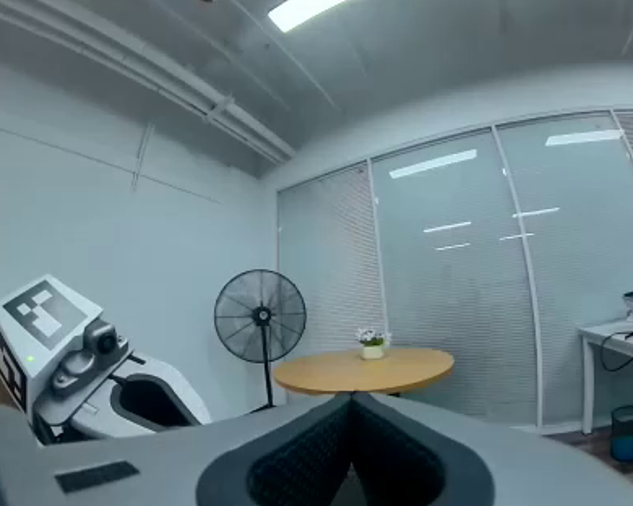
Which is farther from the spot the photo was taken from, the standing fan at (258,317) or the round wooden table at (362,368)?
The standing fan.
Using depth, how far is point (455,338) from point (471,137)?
5.3 ft.
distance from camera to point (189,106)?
6.0 ft.
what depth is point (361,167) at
7.2 ft.
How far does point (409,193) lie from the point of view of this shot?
6.2 ft.
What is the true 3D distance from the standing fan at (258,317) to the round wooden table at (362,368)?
3.8 ft.
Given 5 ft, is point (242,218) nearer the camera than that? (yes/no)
No.
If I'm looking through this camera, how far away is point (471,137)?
5.5 ft.
